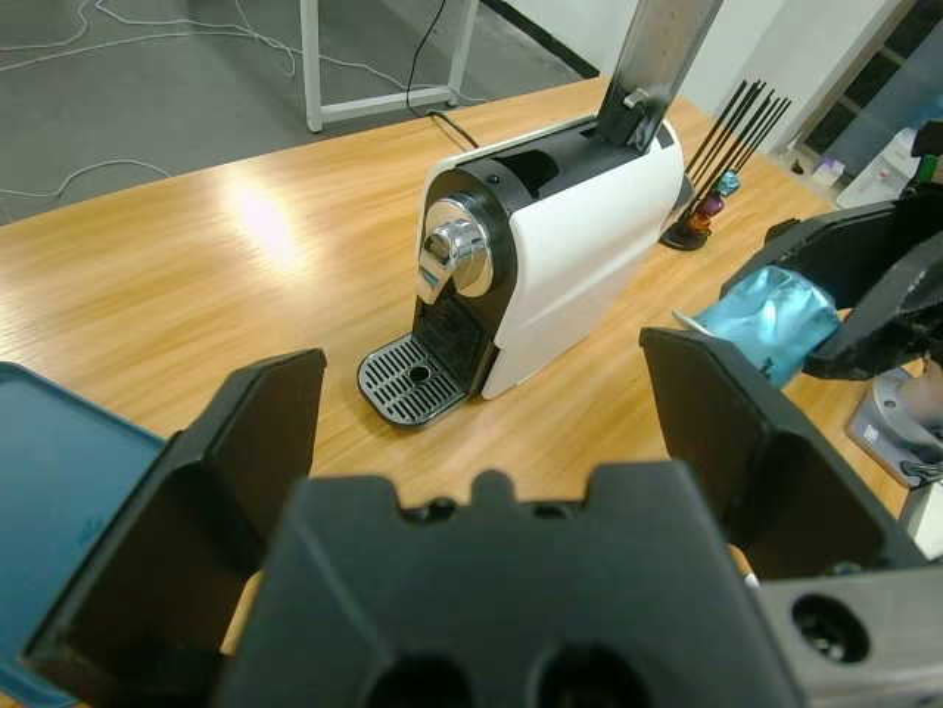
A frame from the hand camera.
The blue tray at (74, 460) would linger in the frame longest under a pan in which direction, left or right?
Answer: Left
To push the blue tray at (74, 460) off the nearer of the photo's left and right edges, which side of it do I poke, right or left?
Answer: Right
